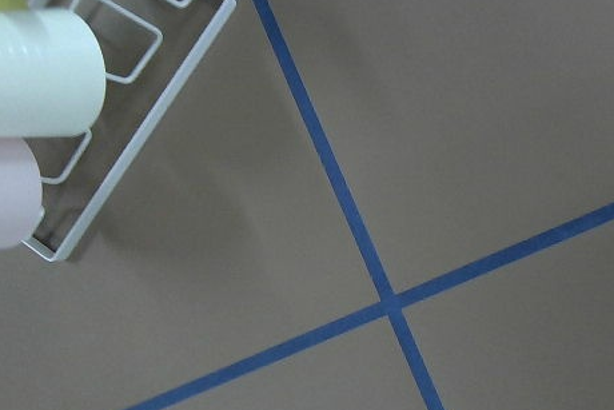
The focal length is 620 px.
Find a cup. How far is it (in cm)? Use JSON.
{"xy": [28, 67], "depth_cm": 32.1}
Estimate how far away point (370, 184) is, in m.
0.414
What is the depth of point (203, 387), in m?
0.423
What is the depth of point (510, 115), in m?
0.403
